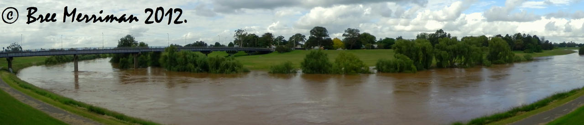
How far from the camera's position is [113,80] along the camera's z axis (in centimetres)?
5225

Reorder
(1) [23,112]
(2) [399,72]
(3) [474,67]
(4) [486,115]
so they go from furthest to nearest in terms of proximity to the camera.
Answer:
(3) [474,67] > (2) [399,72] > (4) [486,115] > (1) [23,112]

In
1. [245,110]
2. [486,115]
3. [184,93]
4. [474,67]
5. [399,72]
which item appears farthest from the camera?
[474,67]

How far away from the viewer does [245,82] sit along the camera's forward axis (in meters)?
46.7

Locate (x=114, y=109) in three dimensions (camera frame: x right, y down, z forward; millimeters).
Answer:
(-11631, 3114, 27625)

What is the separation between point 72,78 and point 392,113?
44981mm

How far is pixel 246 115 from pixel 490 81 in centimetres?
3153

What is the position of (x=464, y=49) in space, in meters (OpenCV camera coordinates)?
(28.43, -2.18, 69.31)

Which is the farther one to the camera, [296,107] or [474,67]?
[474,67]

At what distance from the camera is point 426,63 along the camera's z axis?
6359 cm

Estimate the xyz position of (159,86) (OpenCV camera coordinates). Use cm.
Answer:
(-1387, 252, 4391)

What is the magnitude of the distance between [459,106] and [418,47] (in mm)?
36165

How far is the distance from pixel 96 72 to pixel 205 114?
47.8 meters

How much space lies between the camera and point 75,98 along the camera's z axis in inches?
1331

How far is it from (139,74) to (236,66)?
15.1 metres

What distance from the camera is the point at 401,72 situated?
58250 mm

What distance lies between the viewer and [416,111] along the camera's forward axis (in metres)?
25.9

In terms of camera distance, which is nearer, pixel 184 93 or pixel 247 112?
pixel 247 112

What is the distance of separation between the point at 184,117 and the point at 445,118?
48.9ft

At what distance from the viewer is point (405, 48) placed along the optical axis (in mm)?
63094

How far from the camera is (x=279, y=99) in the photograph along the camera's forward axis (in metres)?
32.2

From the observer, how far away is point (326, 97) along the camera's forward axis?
3297cm

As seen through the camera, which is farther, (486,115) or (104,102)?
(104,102)
